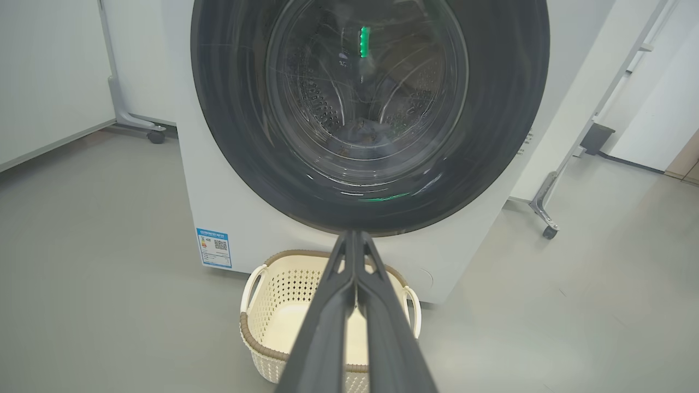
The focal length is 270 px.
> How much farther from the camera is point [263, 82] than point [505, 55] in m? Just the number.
0.050
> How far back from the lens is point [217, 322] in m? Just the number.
0.469
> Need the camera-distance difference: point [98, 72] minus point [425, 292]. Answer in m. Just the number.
0.193
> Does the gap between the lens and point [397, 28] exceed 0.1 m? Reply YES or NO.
YES.
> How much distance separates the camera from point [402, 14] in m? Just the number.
0.336
